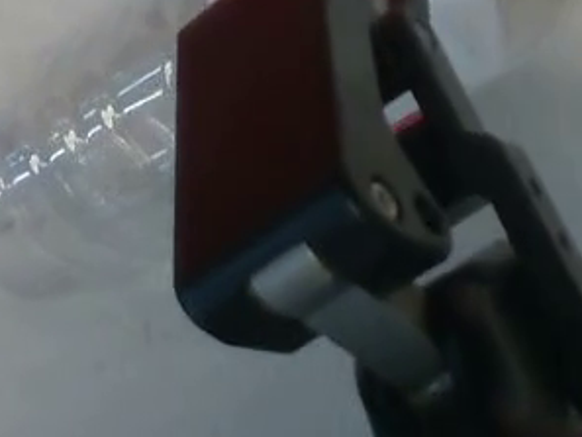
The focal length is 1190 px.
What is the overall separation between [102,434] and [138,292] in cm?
8.2

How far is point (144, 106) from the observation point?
0.32 m

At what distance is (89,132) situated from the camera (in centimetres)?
32.7

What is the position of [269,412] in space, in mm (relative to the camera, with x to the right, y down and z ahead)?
(-8, 75, 458)

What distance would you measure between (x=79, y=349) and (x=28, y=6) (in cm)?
14.2

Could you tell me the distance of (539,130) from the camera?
0.36m

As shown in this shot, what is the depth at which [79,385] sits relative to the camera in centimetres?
45.8

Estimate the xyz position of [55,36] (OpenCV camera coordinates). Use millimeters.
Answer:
(-69, -53, 361)

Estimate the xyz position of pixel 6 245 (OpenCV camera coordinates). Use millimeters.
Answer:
(-97, 10, 416)

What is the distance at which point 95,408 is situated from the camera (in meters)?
0.47

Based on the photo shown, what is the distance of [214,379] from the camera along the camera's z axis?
449mm

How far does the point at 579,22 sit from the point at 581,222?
7.4 cm

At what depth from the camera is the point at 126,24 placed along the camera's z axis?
35.6cm

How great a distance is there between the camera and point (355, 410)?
17.82 inches

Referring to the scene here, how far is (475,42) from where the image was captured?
28.3 centimetres
